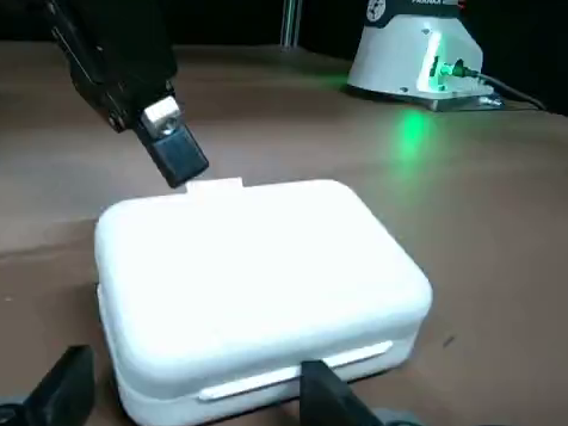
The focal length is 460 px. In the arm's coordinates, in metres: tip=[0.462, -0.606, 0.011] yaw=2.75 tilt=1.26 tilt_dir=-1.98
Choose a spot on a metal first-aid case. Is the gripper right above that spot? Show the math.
Metal first-aid case: pixel (232, 283)
Going straight down, the gripper lands at: (200, 361)
Gap right in the picture ≈ 0.009 m
Gap up in the picture ≈ 0.002 m
Picture right, in the arm's axes = (cos(yaw), sin(yaw)) = (cos(2.75), sin(2.75)) = (-0.924, 0.382)
Picture up, in the arm's axes = (-sin(yaw), cos(yaw)) = (-0.382, -0.924)
Move = gap right · picture right + gap up · picture up = 0.009 · (-0.924, 0.382) + 0.002 · (-0.382, -0.924) = (-0.009, 0.002) m
Target = tip + move = (0.462, -0.606) + (-0.009, 0.002) = (0.453, -0.604) m
Distance to move = √((-0.009)² + 0.002²) = 0.009 m
Lined up (within 0.02 m)? 0.009 < 0.02, so yes
